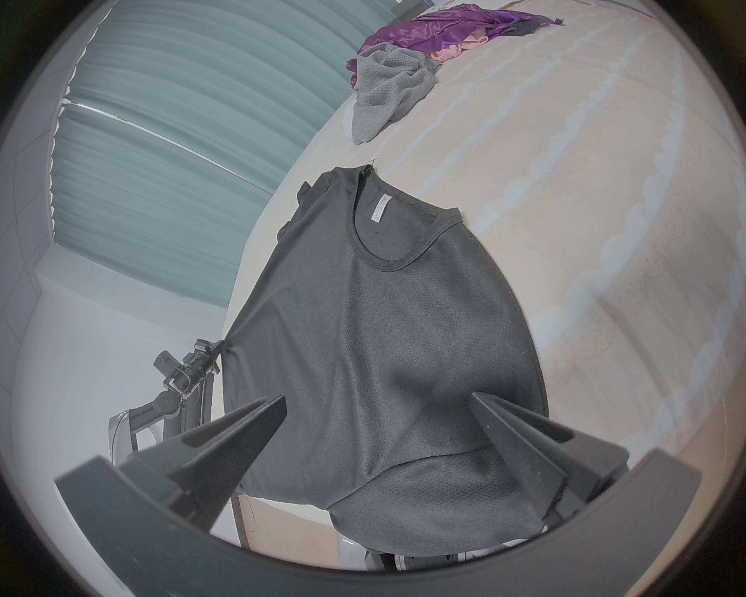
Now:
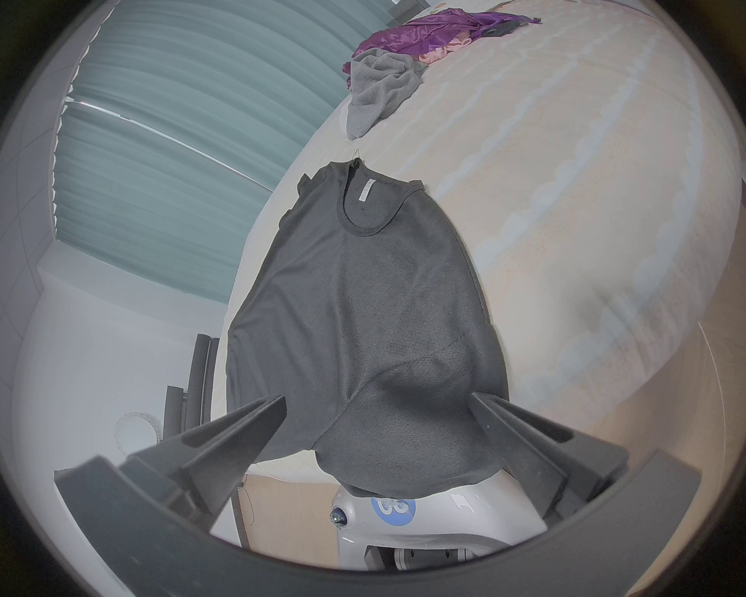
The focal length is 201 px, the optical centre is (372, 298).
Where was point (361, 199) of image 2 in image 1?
[375, 219]
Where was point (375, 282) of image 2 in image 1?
[398, 337]
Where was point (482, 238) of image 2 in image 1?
[543, 303]
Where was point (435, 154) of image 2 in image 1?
[470, 170]
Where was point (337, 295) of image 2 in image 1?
[349, 342]
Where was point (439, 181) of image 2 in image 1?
[478, 210]
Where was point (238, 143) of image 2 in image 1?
[237, 145]
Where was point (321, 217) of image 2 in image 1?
[325, 235]
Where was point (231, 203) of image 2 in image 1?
[230, 206]
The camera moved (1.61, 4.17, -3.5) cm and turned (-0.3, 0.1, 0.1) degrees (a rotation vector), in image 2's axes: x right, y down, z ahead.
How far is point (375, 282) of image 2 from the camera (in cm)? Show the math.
Match in image 1: (398, 337)
Lens distortion: small
Corrected for the turn = (398, 337) rotated by (0.3, -0.1, -0.1) degrees = (398, 336)
Parallax in y = 336 - 282 = 54 px
Pixels from centre = 336 - 298 = 38 px
Depth = (focal length · move down - pixels from centre · move ahead) / parallax = (201 · 4.17 - 38 · (-3.5)) / 54 = (838.17 - (-133)) / 54 = 971.17 / 54 = 18.0 cm
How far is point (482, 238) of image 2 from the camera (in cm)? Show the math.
Match in image 1: (543, 303)
Lens distortion: too large to triangulate
Estimated depth ≈ 12.0 cm
